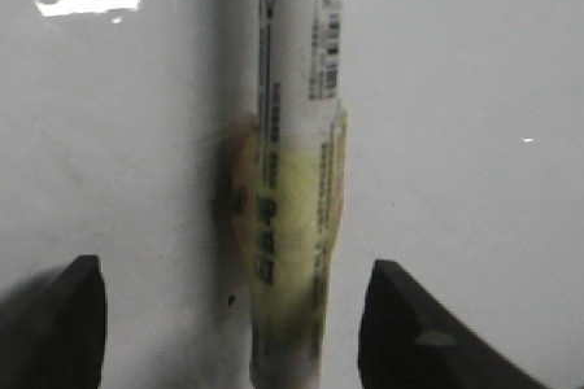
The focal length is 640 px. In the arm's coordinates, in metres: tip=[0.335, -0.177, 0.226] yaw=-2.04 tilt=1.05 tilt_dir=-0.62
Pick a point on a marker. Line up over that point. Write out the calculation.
Marker: at (303, 123)
Spot straight below the gripper: (183, 376)
Gap right in the picture ≈ 0.006 m
Gap up in the picture ≈ 0.026 m
Picture right, in the arm's axes = (cos(yaw), sin(yaw)) = (cos(-2.04), sin(-2.04)) = (-0.452, -0.892)
Picture up, in the arm's axes = (-sin(yaw), cos(yaw)) = (0.892, -0.452)
Move = gap right × picture right + gap up × picture up = 0.006 × (-0.452, -0.892) + 0.026 × (0.892, -0.452) = (0.020, -0.017) m
Goal = tip + move = (0.335, -0.177) + (0.020, -0.017) = (0.355, -0.194) m
Distance to move = √(0.020² + (-0.017)²) = 0.026 m
Lined up already (within 0.02 m)? 0.026 ≥ 0.02, so no
